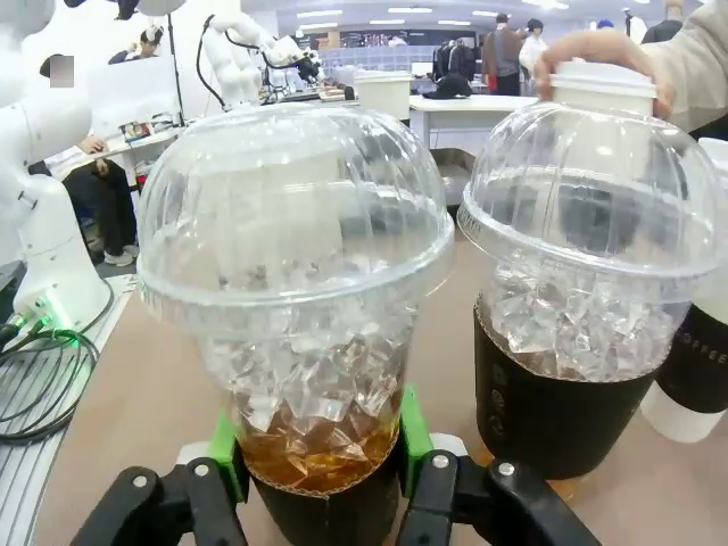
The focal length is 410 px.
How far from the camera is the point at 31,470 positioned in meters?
0.334

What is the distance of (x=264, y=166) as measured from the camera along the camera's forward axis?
75mm

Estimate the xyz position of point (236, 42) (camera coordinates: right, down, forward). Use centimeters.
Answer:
(-70.9, -132.7, 192.5)

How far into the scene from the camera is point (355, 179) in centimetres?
8.0

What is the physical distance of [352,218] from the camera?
0.260 feet

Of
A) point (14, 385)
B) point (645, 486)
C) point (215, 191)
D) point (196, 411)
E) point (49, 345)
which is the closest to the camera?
point (215, 191)

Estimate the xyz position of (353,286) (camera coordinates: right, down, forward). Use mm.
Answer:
(-2, 0, 79)

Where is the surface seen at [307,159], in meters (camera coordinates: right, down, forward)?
(-0.011, -0.024, 0.077)

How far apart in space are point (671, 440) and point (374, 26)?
5.634m

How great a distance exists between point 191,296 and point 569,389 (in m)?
0.107

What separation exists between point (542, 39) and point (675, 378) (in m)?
5.550

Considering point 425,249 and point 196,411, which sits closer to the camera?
point 425,249

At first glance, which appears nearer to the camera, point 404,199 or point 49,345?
point 404,199

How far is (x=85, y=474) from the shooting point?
197 mm

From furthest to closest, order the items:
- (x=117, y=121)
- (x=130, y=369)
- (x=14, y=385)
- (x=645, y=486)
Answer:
(x=117, y=121) > (x=14, y=385) > (x=130, y=369) > (x=645, y=486)

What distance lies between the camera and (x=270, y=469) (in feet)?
0.344

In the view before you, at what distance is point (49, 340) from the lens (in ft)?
1.719

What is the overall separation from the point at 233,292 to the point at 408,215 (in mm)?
38

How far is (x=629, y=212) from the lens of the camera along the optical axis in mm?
85

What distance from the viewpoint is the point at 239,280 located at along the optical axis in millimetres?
76

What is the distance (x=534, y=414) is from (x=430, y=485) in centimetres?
5.6

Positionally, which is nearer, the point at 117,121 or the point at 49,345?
the point at 49,345

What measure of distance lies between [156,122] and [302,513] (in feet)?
7.779
